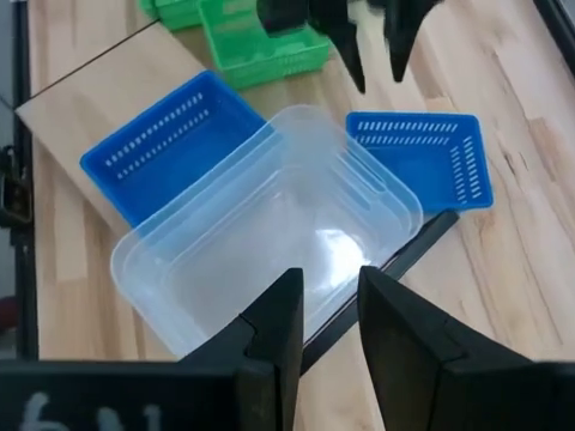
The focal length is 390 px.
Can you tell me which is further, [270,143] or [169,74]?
[169,74]

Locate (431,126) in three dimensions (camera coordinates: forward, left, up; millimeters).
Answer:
(460, -172, 106)

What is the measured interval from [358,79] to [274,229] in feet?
0.54

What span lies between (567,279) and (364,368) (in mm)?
263

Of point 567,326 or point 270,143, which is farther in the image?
point 567,326

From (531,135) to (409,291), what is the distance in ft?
1.74

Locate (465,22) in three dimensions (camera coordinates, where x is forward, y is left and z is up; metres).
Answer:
(0.569, -0.263, 0.286)

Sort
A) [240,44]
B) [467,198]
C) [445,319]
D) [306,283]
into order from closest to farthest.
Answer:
[445,319]
[306,283]
[467,198]
[240,44]

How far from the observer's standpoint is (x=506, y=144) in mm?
503

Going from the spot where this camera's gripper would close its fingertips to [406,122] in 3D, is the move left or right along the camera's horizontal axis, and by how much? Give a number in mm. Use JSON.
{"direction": "right", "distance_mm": 127}

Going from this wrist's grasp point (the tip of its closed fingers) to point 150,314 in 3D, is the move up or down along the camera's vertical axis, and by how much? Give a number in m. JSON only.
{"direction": "down", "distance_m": 0.049}

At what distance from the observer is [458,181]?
1.528ft

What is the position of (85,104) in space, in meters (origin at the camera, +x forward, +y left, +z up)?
(0.449, 0.232, 0.127)

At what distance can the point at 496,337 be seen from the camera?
0.42 metres

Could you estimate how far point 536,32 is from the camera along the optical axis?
566 millimetres

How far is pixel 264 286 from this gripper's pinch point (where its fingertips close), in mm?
284

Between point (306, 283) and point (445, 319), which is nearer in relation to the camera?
point (445, 319)

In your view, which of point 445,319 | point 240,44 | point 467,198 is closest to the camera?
point 445,319

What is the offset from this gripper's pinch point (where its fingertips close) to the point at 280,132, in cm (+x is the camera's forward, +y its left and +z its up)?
(21.9, 1.8, 8.9)

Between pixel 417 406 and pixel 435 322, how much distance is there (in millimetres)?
15

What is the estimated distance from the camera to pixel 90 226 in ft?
1.46

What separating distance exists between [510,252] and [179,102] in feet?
1.34

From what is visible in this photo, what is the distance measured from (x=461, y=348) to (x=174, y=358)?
39.1 cm

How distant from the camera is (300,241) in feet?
1.32

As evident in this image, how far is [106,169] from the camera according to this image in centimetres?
37.4

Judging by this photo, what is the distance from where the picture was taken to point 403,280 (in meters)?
0.44

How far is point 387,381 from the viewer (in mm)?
81
